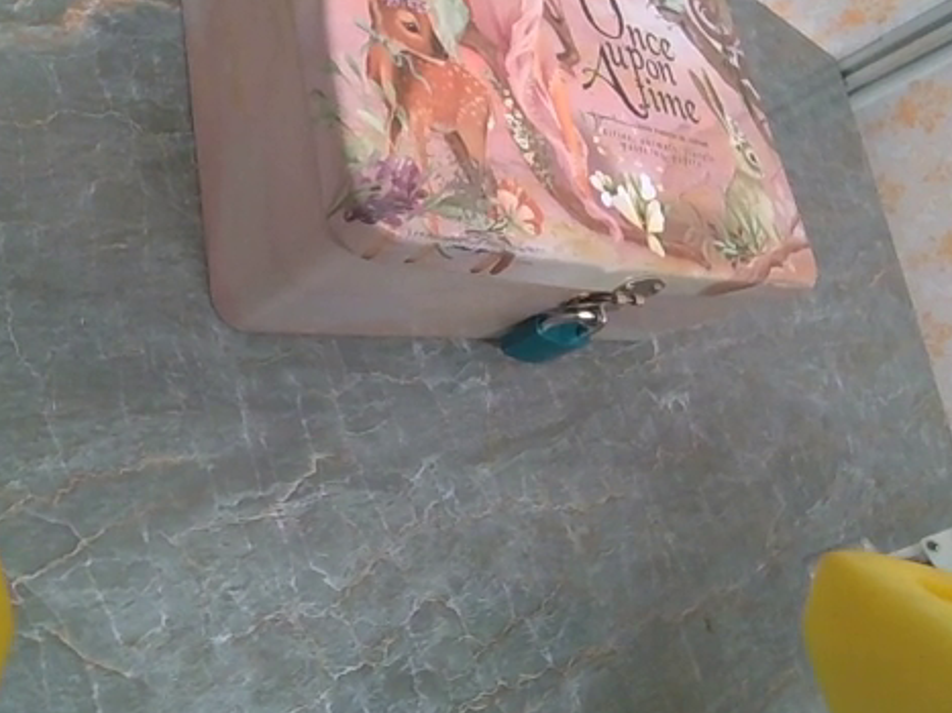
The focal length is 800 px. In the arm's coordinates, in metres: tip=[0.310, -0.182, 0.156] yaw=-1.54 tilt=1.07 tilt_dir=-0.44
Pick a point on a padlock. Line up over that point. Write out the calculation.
Padlock: at (545, 335)
Going straight down, the gripper lands at: (41, 635)
Error right in the image ≈ 0.148 m
Error up in the image ≈ 0.103 m
Image right, in the arm's axes = (cos(yaw), sin(yaw)) = (cos(-1.54), sin(-1.54)) = (0.031, -1.000)
Image up, in the arm's axes = (-sin(yaw), cos(yaw)) = (1.000, 0.031)
Move = error right · image right + error up · image up = 0.148 · (0.031, -1.000) + 0.103 · (1.000, 0.031) = (0.108, -0.145) m
New position = tip + move = (0.310, -0.182) + (0.108, -0.145) = (0.418, -0.327) m
Length of the move = √(0.108² + (-0.145)²) = 0.181 m
Lined up before moving (within 0.02 m)? 0.181 ≥ 0.02, so no
